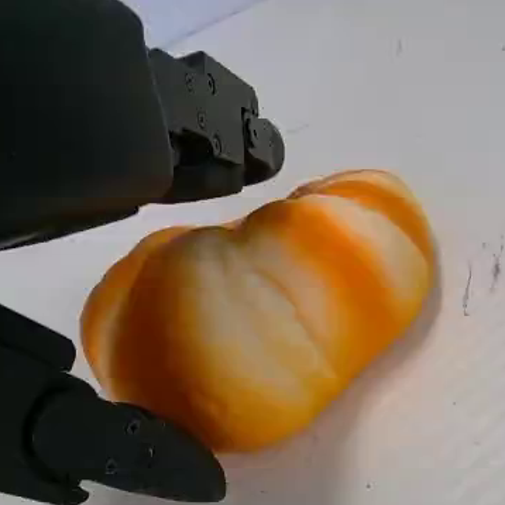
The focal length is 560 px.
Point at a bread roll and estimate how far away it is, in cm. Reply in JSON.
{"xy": [264, 325], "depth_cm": 13.8}
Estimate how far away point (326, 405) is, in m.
0.15
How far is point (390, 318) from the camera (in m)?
0.15
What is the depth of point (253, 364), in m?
0.14
